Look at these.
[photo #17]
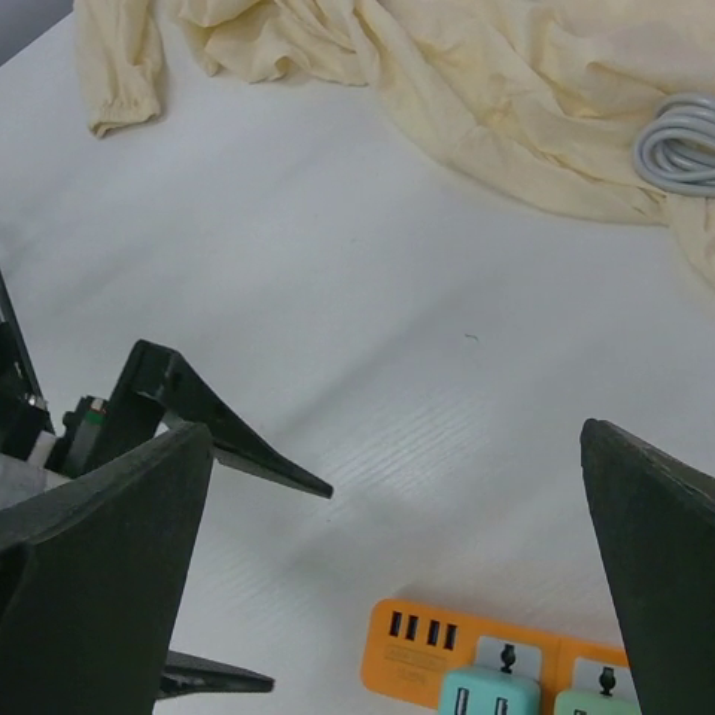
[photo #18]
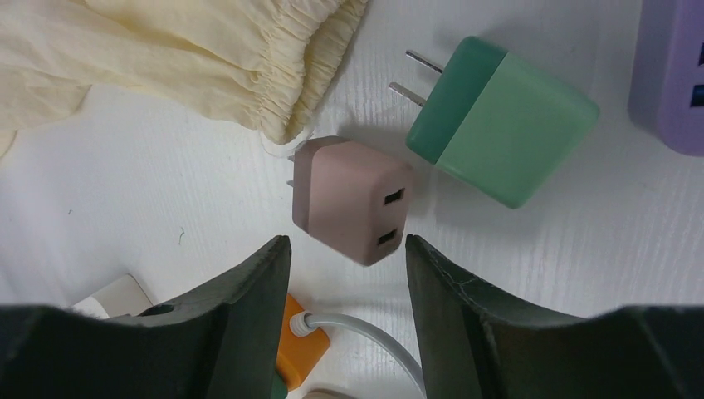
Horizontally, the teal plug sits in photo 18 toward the right.
